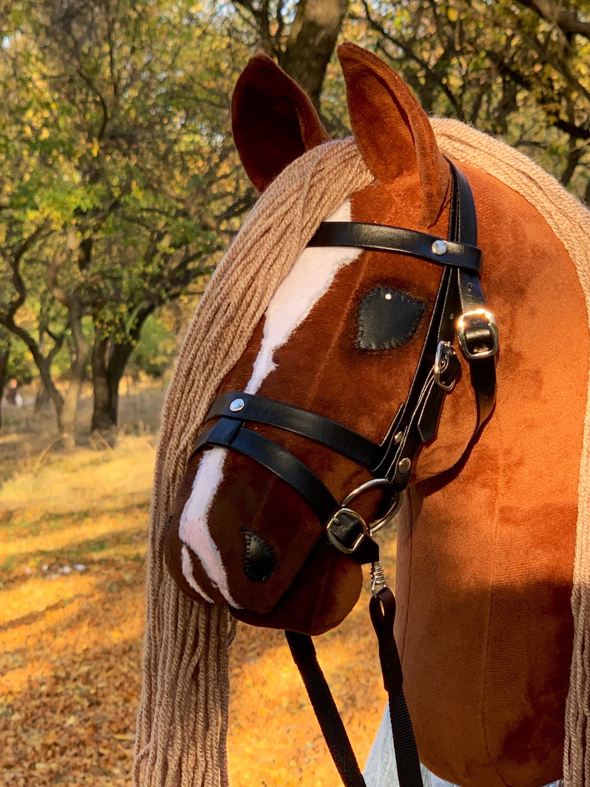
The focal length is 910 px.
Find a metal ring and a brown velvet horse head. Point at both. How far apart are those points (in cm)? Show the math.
Metal ring: pixel (388, 513), depth ~ 54.8 cm
Brown velvet horse head: pixel (320, 348), depth ~ 51.8 cm
Gap across the image ~ 10.6 cm
Depth gap = 54.8 - 51.8 = 3.0 cm
Distance = sqrt(gap across the image**2 + depth gap**2) = sqrt(10.6**2 + 3.0**2) = 11.0 cm
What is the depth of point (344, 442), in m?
0.513
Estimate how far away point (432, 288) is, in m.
0.529
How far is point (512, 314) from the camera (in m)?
0.542
